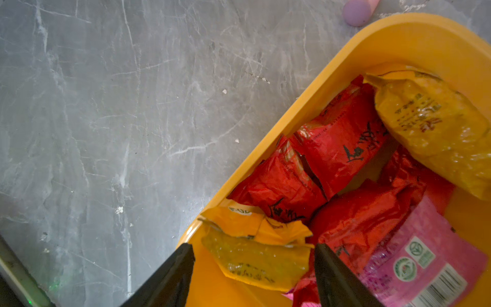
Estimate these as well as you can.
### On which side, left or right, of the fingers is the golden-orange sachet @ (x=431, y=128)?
right

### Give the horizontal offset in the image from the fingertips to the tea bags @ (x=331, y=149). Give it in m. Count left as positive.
-0.060

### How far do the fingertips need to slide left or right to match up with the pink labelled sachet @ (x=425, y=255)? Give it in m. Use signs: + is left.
-0.111

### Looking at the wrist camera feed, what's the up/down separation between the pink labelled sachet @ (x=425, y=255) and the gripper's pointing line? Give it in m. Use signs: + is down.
0.015

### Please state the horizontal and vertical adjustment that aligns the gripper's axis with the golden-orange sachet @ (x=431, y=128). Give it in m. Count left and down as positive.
(-0.106, -0.055)

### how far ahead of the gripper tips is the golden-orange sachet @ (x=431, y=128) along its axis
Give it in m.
0.036

